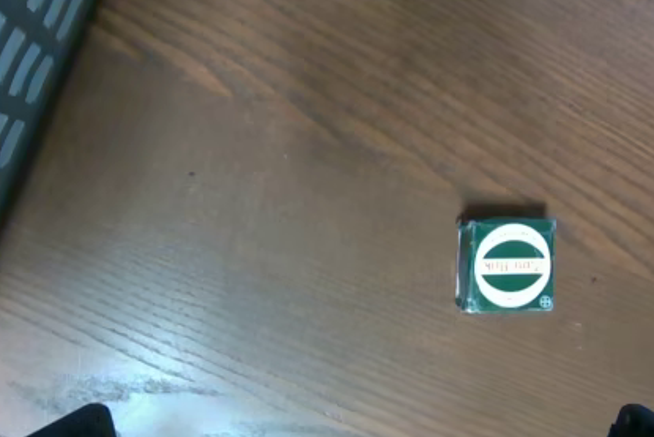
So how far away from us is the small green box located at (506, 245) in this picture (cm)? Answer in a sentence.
Along the camera's viewing axis, the small green box located at (506, 245) is 34.2 cm out.
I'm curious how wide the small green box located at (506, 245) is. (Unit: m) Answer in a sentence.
The real-world width of the small green box located at (506, 245) is close to 0.067 m.
